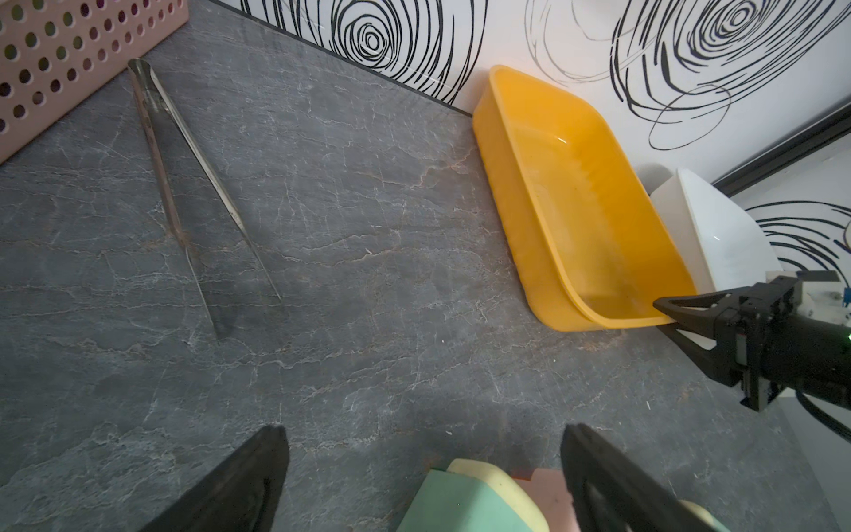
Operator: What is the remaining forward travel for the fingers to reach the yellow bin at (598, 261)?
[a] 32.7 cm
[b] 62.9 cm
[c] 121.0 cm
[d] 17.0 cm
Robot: a
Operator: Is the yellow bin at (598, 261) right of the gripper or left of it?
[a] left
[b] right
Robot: b
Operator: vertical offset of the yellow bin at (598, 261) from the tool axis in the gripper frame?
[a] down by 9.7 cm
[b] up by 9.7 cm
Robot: a
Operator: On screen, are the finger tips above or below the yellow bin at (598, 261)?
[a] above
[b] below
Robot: b
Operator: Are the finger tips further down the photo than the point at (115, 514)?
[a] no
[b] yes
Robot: a
